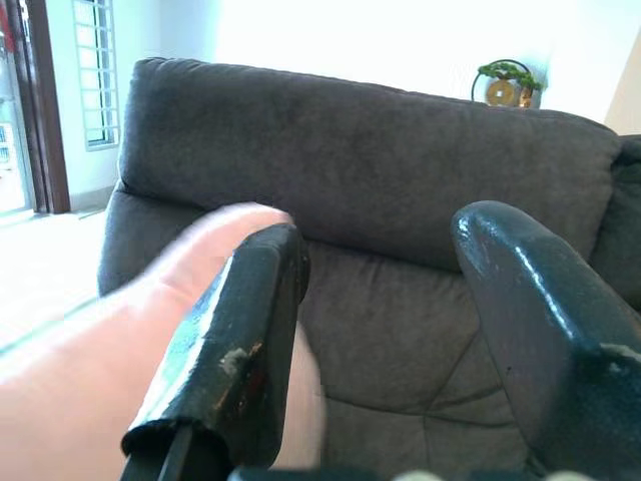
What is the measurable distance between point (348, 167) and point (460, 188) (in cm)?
13.5

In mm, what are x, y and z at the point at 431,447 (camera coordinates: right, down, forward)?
(143, 274, 498)

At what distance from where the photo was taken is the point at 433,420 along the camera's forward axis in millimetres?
501

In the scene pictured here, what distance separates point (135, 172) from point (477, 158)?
1.500 feet

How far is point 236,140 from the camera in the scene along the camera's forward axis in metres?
0.519

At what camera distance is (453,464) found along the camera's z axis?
1.623 feet

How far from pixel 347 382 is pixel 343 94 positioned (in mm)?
364

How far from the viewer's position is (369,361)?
504 mm

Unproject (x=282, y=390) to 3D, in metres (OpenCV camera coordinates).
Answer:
(-0.006, 0.028, 0.070)

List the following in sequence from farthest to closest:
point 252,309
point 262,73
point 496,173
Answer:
point 262,73 → point 496,173 → point 252,309

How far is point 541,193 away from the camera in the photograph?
46.6cm

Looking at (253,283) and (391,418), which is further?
(391,418)

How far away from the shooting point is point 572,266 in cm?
6.6

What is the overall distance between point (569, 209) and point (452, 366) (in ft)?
0.764

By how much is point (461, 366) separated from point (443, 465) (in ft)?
0.413

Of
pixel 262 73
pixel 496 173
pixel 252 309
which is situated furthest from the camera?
pixel 262 73

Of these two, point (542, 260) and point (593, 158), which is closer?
point (542, 260)

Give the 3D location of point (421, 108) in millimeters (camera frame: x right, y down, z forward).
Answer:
(129, -148, 498)

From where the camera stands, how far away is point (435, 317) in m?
0.504

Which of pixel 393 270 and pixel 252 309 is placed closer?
pixel 252 309

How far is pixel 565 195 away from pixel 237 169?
0.398m

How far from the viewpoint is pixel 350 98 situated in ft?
1.666

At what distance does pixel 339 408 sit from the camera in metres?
0.508
